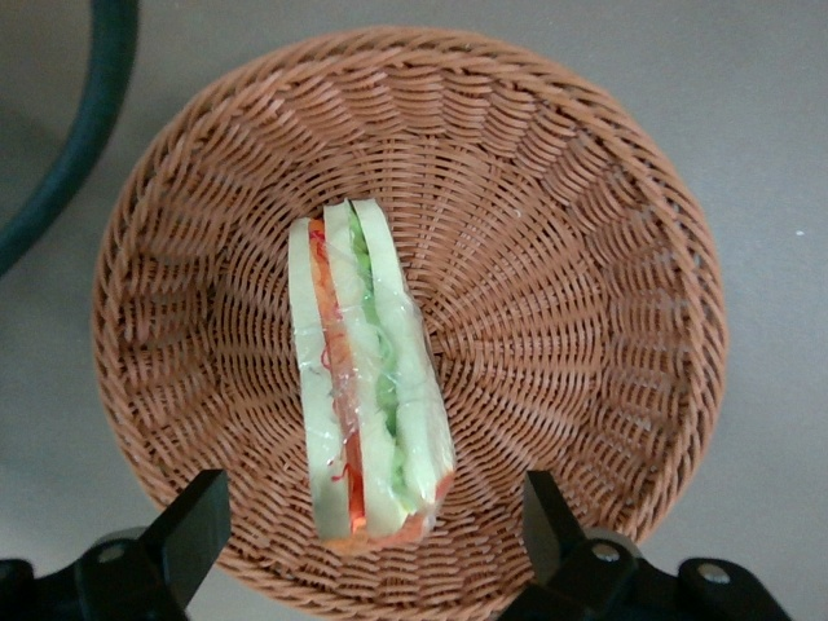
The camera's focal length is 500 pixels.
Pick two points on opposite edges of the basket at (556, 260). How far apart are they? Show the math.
Physical size ≈ 28.7 cm
Edge pixels: (92, 324), (725, 324)
Apparent size = 725 − 92 = 633 px
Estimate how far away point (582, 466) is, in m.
0.271
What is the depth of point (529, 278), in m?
0.255
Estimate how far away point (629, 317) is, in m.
0.250
